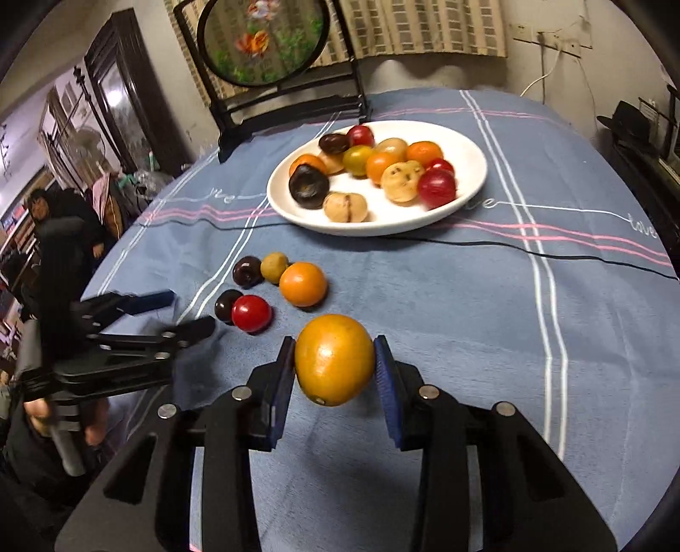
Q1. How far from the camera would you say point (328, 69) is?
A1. 867 millimeters

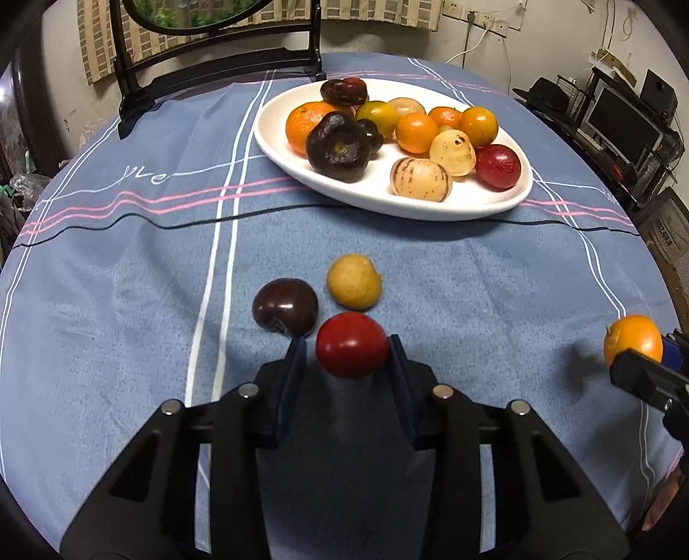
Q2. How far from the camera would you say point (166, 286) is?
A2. 131 millimeters

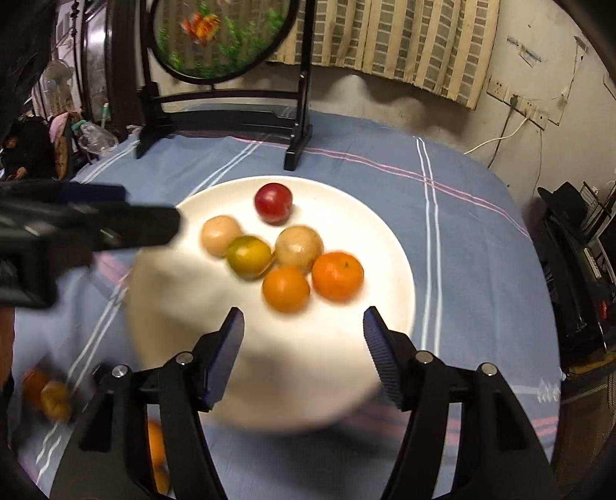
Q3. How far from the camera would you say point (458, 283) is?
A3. 215 millimeters

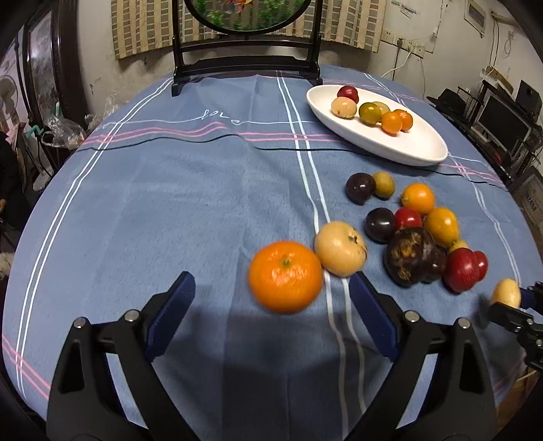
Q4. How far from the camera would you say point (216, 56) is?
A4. 861 millimeters

